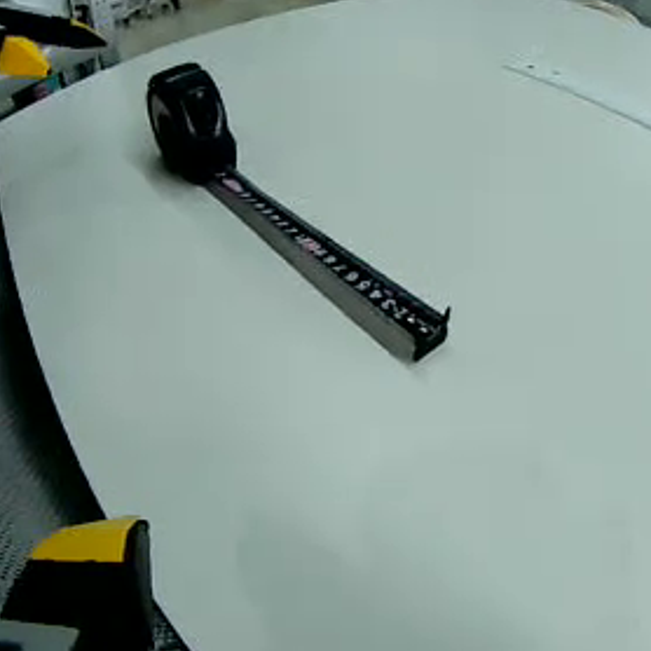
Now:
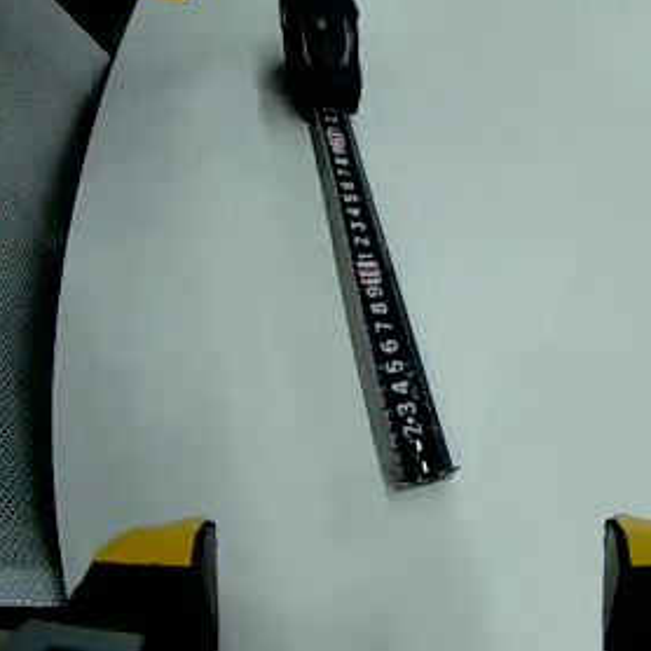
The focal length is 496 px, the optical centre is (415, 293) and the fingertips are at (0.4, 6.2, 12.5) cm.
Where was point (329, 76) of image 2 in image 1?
[212, 143]
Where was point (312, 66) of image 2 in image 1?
[197, 137]
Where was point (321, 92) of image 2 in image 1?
[211, 160]
